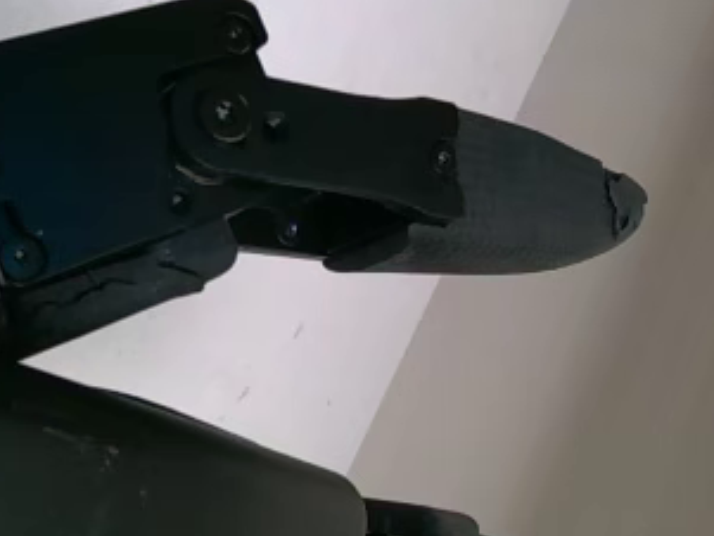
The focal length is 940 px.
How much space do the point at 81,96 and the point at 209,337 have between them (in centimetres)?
33.9

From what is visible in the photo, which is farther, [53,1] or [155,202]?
[53,1]

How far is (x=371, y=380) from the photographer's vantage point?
2.043ft

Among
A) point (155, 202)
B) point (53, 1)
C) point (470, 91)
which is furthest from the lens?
point (470, 91)

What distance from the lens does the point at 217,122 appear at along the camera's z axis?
8.6 cm

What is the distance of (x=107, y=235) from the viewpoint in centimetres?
8.1

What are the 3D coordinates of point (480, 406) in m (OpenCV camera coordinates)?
(0.088, 0.100, 0.683)

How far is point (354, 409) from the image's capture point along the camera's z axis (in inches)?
24.04

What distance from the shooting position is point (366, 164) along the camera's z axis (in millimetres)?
95

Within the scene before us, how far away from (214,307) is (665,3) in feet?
1.767

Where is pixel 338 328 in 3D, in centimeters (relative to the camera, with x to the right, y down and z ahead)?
(-1.2, 3.5, 54.2)

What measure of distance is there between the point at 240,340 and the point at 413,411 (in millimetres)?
264

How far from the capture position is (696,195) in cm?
73.3

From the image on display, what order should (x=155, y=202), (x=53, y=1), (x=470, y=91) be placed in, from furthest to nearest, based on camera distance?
(x=470, y=91)
(x=53, y=1)
(x=155, y=202)

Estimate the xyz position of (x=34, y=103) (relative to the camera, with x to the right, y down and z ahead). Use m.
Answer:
(-0.028, -0.014, 0.078)

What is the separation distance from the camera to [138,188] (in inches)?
3.28

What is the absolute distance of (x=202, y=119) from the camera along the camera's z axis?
0.280ft

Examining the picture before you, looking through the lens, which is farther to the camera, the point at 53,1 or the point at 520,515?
the point at 520,515

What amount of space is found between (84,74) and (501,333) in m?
0.635

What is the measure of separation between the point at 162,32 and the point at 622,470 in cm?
65.1

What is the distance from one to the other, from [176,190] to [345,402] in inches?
20.31

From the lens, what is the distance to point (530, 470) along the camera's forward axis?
676 mm
